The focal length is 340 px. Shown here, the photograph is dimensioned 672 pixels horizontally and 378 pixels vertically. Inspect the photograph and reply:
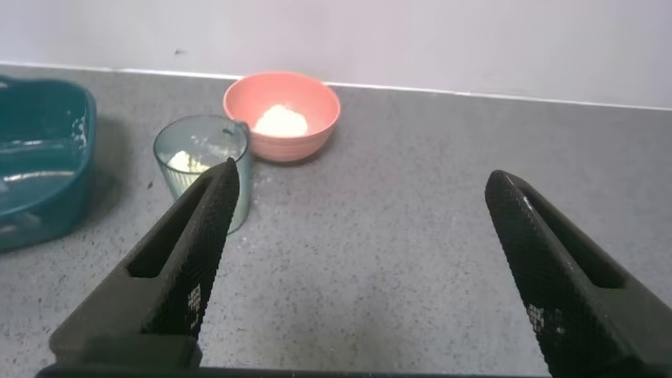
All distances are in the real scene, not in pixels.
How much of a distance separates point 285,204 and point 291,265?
0.084 metres

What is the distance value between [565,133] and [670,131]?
25.0 cm

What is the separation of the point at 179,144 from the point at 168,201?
9.3 cm

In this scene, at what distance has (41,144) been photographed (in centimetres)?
40.8

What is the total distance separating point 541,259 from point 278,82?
44.9 cm

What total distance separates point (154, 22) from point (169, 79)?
0.285ft

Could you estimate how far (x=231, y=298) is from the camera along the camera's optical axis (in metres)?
0.330

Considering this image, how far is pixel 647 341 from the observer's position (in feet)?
0.202

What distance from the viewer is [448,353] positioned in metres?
0.322

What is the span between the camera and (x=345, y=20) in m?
0.535

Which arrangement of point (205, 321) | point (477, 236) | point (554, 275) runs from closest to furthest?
point (554, 275) → point (205, 321) → point (477, 236)

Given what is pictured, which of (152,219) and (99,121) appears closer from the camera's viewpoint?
(152,219)

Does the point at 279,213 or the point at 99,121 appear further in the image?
the point at 99,121

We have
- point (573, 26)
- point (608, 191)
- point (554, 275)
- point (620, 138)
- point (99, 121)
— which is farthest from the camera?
point (620, 138)

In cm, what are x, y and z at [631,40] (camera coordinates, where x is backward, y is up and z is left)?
(-59.7, 26.9, -52.7)

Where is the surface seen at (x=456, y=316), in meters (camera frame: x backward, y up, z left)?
(-0.348, -0.127, -0.126)

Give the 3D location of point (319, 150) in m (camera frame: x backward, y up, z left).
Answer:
(-0.492, 0.061, 0.020)

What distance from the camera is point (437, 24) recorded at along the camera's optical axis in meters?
0.552

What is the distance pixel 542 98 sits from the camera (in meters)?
0.674

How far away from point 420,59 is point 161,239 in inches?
23.63

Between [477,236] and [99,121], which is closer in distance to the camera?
[477,236]

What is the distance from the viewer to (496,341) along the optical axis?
1.097 ft

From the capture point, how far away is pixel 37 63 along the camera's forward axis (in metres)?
0.535
